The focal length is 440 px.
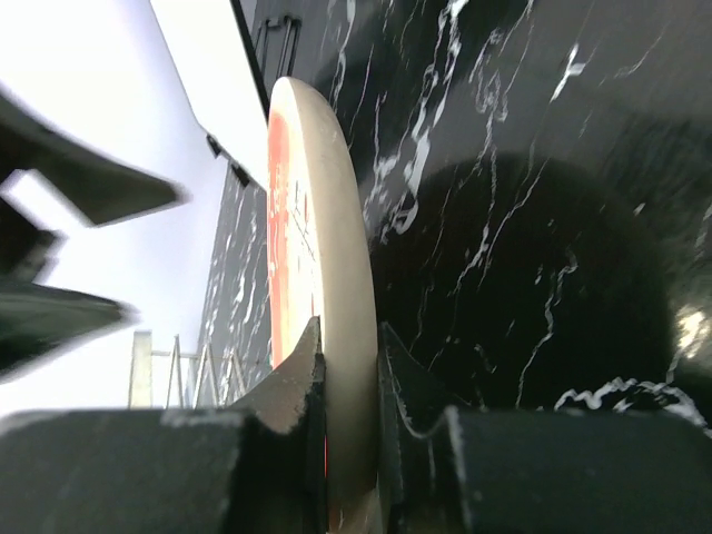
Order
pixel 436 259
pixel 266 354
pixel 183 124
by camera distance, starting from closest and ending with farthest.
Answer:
1. pixel 436 259
2. pixel 266 354
3. pixel 183 124

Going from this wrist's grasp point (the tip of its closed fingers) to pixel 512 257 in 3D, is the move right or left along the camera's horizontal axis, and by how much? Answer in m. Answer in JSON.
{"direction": "right", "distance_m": 0.056}

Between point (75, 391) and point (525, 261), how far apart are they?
94.8 centimetres

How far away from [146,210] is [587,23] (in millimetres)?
253

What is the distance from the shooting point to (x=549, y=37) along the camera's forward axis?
149 millimetres

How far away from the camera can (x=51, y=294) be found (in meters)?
0.20

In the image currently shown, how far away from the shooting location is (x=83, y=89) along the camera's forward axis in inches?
24.66

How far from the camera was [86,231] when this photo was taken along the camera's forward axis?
714 millimetres

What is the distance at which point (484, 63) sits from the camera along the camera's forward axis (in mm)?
177

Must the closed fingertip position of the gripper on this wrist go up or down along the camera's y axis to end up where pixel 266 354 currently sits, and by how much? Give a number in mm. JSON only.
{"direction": "down", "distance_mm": 60}

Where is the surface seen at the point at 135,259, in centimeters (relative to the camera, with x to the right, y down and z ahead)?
(-39.8, -2.1, 76.5)

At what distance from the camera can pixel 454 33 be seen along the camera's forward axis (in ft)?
0.65

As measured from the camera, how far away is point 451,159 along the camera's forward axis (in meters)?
0.19

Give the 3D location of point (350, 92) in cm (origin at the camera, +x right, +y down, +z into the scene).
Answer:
(-0.6, -12.1, 29.3)

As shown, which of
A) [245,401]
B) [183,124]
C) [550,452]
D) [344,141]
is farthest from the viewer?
[183,124]

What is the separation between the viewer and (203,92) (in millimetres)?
477

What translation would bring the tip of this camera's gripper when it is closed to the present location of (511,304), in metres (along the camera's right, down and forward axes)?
(0.055, -0.008, 0.005)

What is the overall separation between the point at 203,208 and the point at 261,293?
39.0cm

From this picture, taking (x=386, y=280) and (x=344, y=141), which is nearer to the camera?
(x=344, y=141)

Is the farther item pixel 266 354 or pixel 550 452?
pixel 266 354

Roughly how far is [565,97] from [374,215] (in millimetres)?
126

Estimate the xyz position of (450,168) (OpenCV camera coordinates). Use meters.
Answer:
(0.040, -0.046, 0.192)

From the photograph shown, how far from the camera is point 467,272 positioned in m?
0.18

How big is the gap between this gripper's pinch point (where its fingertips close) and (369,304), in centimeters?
4.0

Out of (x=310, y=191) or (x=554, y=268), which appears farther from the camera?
(x=554, y=268)

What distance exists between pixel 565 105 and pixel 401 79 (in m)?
0.12

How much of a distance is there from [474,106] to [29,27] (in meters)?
0.68
